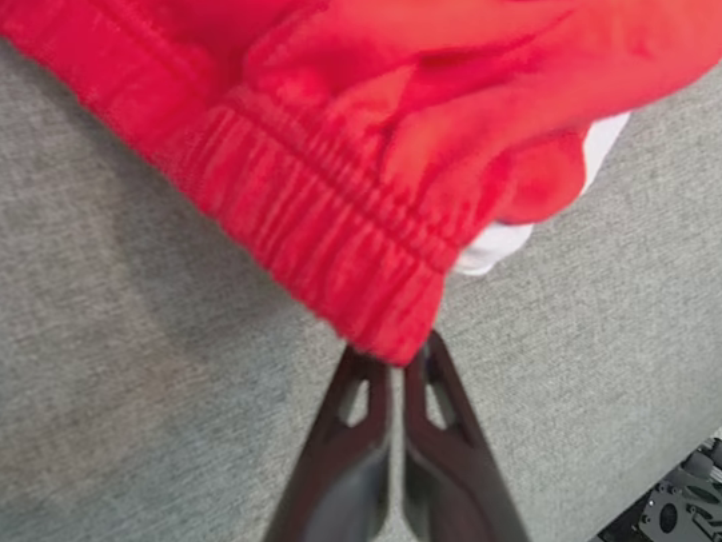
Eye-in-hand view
Comparing pixel <554, 430> and pixel <79, 494>, the more distant object is pixel <554, 430>.
Measured from the camera, pixel <713, 395> sits behind pixel <7, 158> by 13.3 cm.
The range from the camera to pixel <619, 471> is 20.6 cm.
Of pixel <236, 363> and pixel <609, 399>, the more remote from the camera is pixel <609, 399>.
The distance separating pixel <619, 471> and pixel <79, 494> is roughly 16.6 cm.
